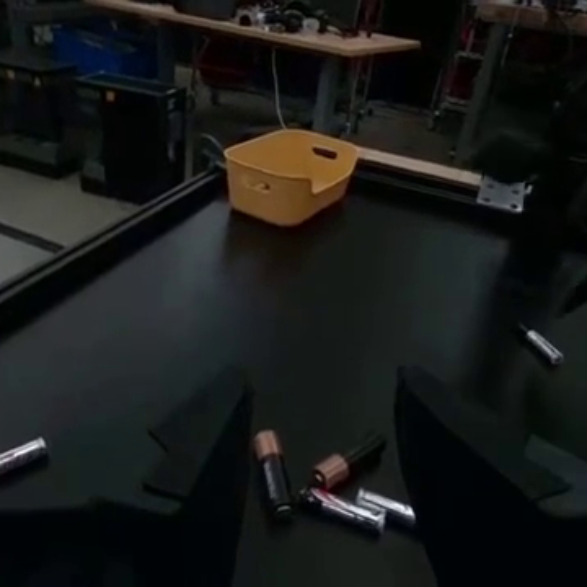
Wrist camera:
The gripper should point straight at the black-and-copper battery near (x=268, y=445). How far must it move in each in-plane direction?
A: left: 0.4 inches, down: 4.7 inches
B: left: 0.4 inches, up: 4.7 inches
A
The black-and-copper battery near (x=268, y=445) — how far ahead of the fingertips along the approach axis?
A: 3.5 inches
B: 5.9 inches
B
